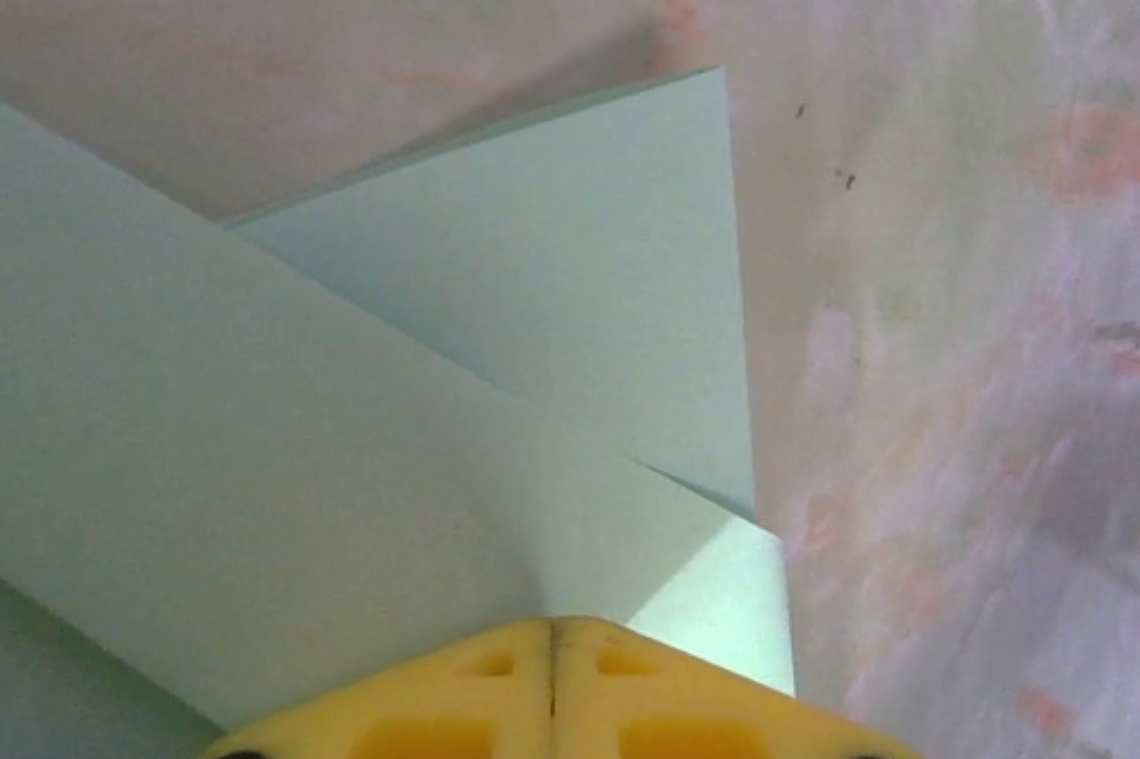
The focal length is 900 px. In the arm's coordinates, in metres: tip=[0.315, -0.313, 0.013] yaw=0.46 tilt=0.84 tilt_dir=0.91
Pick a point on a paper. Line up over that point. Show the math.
Paper: pixel (205, 457)
Where the gripper would land: (554, 606)
Gap right in the image ≈ -0.037 m
Gap up in the image ≈ 0.025 m
Image right, in the arm's axes = (cos(yaw), sin(yaw)) = (cos(0.46), sin(0.46)) = (0.896, 0.444)
Image up, in the arm's axes = (-sin(yaw), cos(yaw)) = (-0.444, 0.896)
Move = gap right × image right + gap up × image up = -0.037 × (0.896, 0.444) + 0.025 × (-0.444, 0.896) = (-0.044, 0.006) m
Goal = tip + move = (0.315, -0.313) + (-0.044, 0.006) = (0.271, -0.307) m
Length of the move = √((-0.044)² + 0.006²) = 0.044 m
Lined up before moving (within 0.02 m)? 0.044 ≥ 0.02, so no
